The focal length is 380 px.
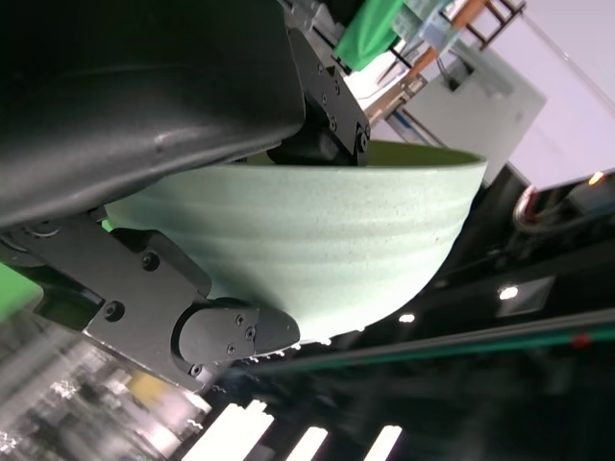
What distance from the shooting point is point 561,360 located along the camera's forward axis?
246.3cm

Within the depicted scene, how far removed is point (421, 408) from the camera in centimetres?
311.9

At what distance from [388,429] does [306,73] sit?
11.936ft

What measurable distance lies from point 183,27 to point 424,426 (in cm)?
341.6

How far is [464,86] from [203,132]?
4.204 feet

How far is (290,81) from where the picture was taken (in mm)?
95

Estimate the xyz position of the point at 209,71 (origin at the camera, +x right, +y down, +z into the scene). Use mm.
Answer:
(-21, -32, 76)

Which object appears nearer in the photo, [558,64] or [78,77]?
[78,77]

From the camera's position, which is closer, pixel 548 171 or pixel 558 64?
pixel 558 64

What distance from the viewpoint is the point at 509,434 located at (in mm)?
2390

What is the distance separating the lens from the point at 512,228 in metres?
3.910

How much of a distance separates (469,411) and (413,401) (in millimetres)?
594

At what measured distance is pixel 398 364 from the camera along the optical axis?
376.4 centimetres

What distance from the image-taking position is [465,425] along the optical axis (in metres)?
2.684

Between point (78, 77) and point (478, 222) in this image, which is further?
point (478, 222)

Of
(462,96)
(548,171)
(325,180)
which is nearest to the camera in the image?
(325,180)

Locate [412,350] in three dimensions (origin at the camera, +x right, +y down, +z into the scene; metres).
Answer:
(0.936, 1.128, 3.595)

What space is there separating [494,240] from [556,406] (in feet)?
6.571

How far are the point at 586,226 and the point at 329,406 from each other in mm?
3065

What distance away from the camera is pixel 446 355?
3.318 meters

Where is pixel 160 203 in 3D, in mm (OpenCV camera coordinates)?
(-45, -8, 111)

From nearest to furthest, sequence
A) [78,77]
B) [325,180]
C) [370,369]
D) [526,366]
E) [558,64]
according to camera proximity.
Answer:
[78,77], [325,180], [558,64], [526,366], [370,369]

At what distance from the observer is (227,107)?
0.079m
